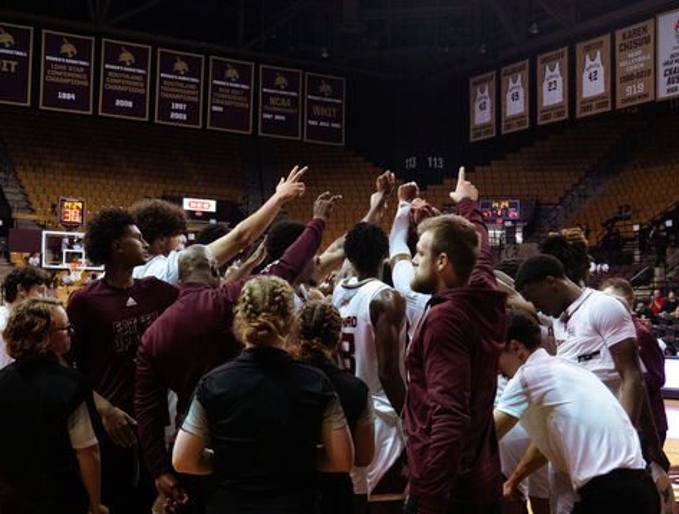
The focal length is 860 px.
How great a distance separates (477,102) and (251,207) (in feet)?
22.9

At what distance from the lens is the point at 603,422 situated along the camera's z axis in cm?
274

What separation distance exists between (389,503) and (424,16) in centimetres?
1898

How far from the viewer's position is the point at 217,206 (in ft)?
74.4

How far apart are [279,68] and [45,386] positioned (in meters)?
17.2

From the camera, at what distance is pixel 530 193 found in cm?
2281

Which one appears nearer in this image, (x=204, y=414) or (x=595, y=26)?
(x=204, y=414)

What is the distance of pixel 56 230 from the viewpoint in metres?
20.5

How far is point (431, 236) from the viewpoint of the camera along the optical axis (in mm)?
2717

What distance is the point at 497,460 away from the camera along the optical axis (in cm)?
270

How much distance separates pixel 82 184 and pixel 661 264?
14.1 meters

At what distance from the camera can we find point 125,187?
72.9ft

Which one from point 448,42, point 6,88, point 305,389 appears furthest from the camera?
point 448,42

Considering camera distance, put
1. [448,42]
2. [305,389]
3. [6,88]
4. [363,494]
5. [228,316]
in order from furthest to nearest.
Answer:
[448,42] → [6,88] → [363,494] → [228,316] → [305,389]

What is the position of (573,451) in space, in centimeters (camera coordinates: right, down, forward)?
(75, 63, 275)

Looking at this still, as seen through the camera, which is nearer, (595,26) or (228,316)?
(228,316)

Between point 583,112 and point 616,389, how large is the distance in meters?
13.7

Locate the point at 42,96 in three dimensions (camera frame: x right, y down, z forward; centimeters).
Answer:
(-597, -322, 1742)

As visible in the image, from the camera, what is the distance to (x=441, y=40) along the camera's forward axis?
2186 centimetres

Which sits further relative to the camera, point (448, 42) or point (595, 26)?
point (448, 42)

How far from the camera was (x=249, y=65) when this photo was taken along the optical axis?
62.7 ft

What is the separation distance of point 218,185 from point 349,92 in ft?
14.8

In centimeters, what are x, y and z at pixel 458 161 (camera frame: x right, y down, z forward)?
(328, -263, 2358)
